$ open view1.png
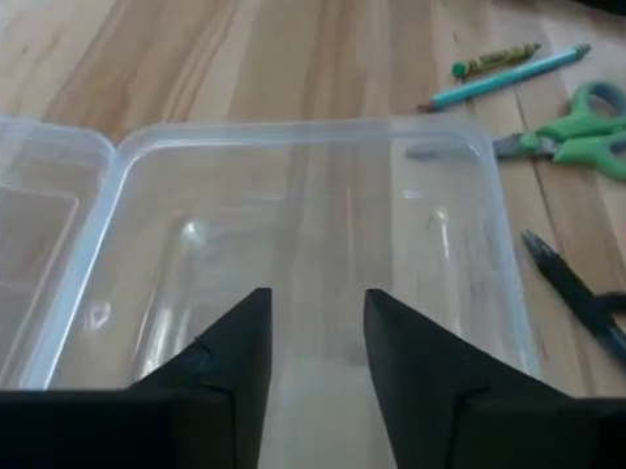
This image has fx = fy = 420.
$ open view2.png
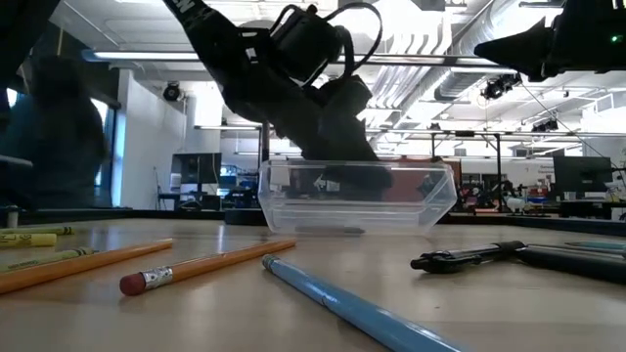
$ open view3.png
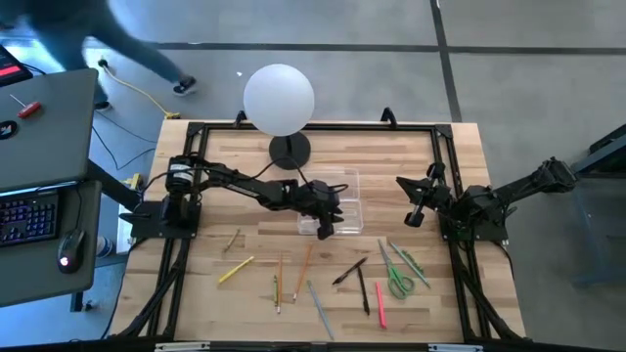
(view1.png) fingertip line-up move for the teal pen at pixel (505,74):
0.135 metres right; 0.062 metres up
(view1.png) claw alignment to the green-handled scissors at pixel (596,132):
0.184 metres right; 0.028 metres up
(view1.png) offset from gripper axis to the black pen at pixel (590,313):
0.130 metres right; 0.043 metres down
